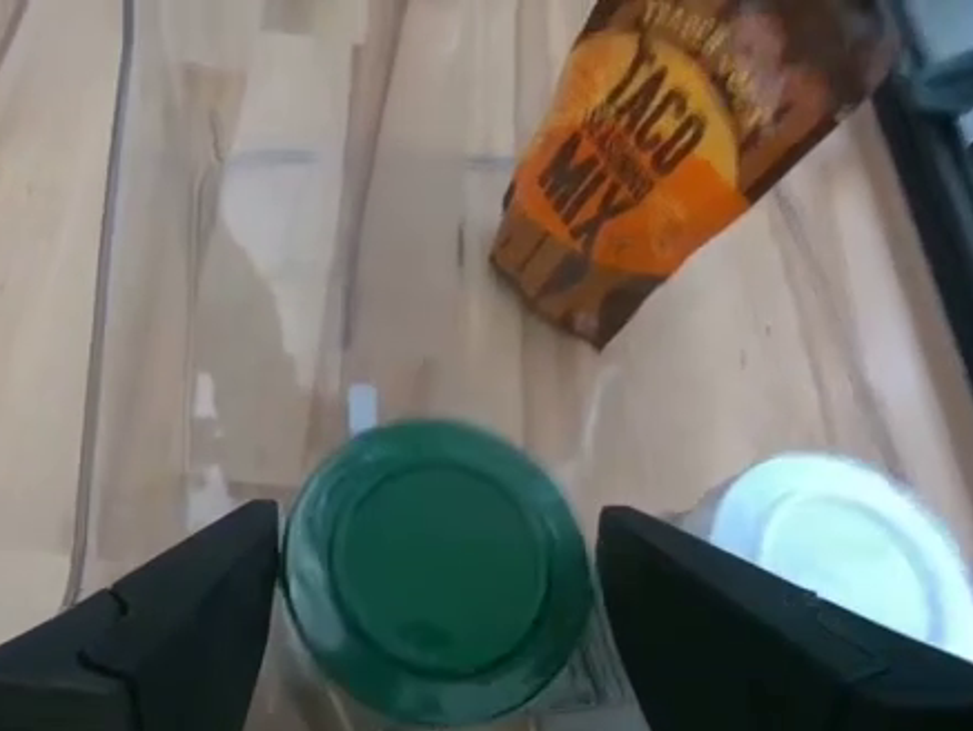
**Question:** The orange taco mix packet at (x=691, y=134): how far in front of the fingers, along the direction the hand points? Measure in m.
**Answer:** Around 0.105 m.

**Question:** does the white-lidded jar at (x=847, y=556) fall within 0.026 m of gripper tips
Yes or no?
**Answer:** No.

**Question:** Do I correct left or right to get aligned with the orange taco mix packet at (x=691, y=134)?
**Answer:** Right.

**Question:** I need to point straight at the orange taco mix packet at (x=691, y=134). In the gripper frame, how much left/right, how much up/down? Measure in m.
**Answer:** 0.069 m right / 0.056 m up.

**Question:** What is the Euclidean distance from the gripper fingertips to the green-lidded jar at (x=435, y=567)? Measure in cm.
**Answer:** Around 1.3 cm.

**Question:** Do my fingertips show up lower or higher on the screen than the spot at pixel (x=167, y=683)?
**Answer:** Higher.

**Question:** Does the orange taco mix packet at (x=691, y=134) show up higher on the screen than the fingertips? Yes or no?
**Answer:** Yes.

